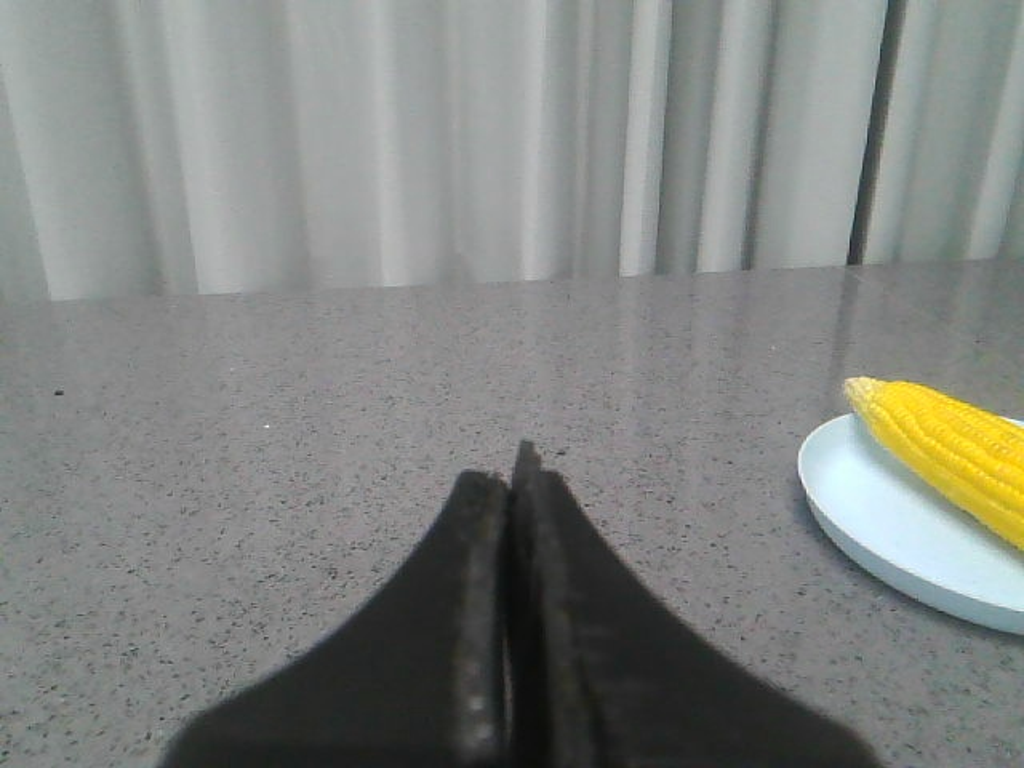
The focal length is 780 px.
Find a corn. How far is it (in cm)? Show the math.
Pixel: (965, 452)
Edges: (924, 479), (975, 407)
Apparent size = √((975 - 924)² + (479 - 407)²) = 88 px
Physical size ≈ 4.5 cm
Depth = focal length · physical size / apparent size = 780 · 4.5 / 88 = 39.9 cm
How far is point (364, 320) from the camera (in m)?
0.68
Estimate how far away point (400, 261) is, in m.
0.76
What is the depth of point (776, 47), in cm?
75.6
